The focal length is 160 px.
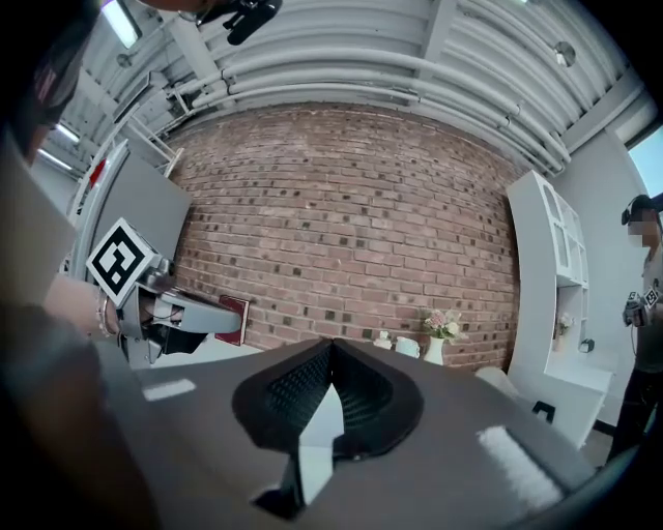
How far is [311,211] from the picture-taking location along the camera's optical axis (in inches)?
29.99

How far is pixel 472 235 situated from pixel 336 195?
2.621 ft

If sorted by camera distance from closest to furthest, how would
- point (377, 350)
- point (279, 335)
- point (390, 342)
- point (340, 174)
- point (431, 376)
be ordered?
point (431, 376) → point (377, 350) → point (390, 342) → point (279, 335) → point (340, 174)

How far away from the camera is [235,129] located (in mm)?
929

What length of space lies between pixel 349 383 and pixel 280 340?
27.40 inches

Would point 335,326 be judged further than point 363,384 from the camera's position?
Yes

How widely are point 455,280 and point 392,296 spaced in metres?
0.355

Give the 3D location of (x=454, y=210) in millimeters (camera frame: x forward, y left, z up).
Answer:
(737, -675, 297)

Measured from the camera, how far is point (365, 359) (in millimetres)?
76

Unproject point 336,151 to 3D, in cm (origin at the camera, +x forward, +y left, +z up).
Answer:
(82.6, -0.8, 67.0)

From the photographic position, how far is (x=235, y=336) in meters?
0.618

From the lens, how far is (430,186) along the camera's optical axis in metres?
0.766

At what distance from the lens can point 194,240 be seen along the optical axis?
2.519ft

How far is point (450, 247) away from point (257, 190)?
1098mm

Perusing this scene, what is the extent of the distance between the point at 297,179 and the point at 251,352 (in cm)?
90.7

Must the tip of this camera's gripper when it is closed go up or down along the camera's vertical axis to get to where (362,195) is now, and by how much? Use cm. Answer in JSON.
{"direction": "up", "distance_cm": 40.5}

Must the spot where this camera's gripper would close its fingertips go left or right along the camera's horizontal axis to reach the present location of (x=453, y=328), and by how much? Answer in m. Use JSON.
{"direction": "right", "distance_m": 0.448}

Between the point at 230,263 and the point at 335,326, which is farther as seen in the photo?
the point at 230,263

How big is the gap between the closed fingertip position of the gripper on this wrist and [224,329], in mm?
141

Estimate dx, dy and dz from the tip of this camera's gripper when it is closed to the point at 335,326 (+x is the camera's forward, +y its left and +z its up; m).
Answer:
(0.560, -0.008, -0.230)

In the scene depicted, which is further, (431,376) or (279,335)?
(279,335)

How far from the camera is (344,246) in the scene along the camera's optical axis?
2.380 feet

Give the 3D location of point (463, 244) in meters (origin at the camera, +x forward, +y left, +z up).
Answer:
(0.703, -0.693, 0.098)

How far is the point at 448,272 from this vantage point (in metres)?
0.684

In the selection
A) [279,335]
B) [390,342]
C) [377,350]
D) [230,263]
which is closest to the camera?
[377,350]

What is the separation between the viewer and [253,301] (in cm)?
69.6

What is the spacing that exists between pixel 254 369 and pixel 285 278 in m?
0.679
